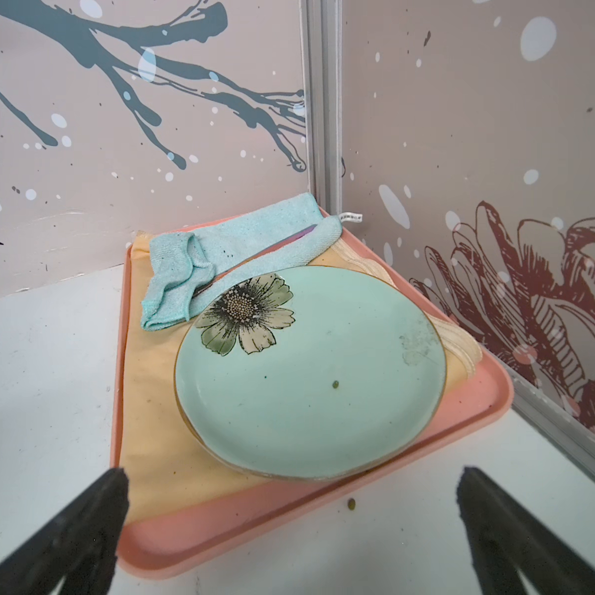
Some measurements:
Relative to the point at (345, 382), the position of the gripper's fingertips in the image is lower.
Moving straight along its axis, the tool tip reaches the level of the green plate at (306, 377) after 133 millimeters.
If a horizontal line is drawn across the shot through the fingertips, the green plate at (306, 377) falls above it.
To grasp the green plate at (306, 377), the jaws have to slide right.
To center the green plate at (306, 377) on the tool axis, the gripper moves 11 millimeters right and 74 millimeters down.
